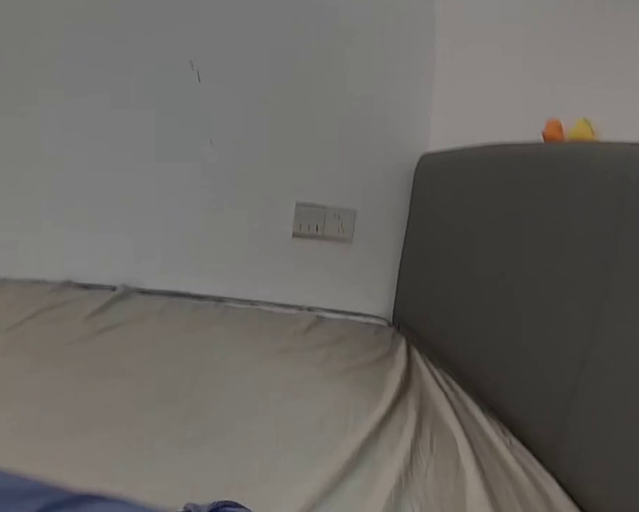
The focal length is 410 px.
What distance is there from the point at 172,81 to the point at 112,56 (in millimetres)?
195

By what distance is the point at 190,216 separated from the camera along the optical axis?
1139mm

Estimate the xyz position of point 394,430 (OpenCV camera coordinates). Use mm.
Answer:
(130, 265, 605)

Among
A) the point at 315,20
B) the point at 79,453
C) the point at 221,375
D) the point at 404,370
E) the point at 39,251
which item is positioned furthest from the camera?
the point at 315,20

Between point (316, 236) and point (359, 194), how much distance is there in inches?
7.33

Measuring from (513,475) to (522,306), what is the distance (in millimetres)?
312

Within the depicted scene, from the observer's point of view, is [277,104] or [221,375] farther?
[277,104]

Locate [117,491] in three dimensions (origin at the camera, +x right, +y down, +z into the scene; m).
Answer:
(-0.210, 0.252, 0.346)

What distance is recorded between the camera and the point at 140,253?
1.115m

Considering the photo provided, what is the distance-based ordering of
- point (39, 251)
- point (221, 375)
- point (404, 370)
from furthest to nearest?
point (39, 251) → point (404, 370) → point (221, 375)

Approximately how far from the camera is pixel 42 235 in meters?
1.022

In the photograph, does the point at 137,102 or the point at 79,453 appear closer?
the point at 79,453

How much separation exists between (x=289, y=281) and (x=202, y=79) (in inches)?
25.62

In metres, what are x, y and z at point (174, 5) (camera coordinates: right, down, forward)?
(-0.358, -0.759, 1.025)

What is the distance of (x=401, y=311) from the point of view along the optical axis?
1214mm

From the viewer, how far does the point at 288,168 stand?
1.189m

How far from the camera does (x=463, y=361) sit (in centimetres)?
87.9

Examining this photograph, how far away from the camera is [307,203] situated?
122.1 cm

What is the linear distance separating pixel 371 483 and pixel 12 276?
1.182 meters

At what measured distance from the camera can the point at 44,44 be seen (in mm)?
935

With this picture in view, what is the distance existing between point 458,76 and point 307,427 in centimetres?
104.2

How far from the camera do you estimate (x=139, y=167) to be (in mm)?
1076
